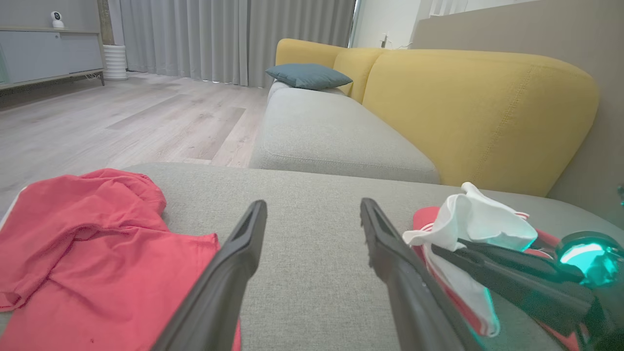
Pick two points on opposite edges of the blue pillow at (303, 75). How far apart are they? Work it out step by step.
True span ~ 57.5 cm
Edge pixels: (270, 75), (348, 77)
Span in pixels = sqrt((348 - 270)**2 + (77 - 75)**2) = 78 px
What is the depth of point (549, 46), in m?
0.742
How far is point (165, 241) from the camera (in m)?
0.232
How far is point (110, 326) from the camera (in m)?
0.170
